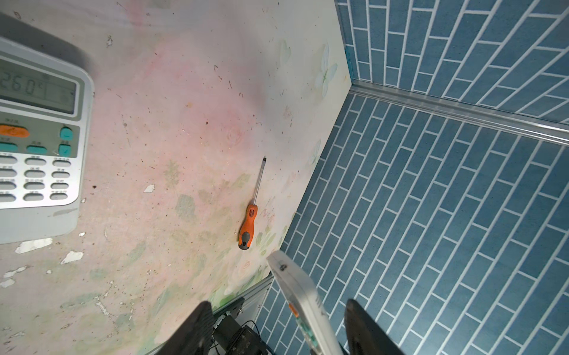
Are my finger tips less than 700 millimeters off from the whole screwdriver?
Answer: Yes.
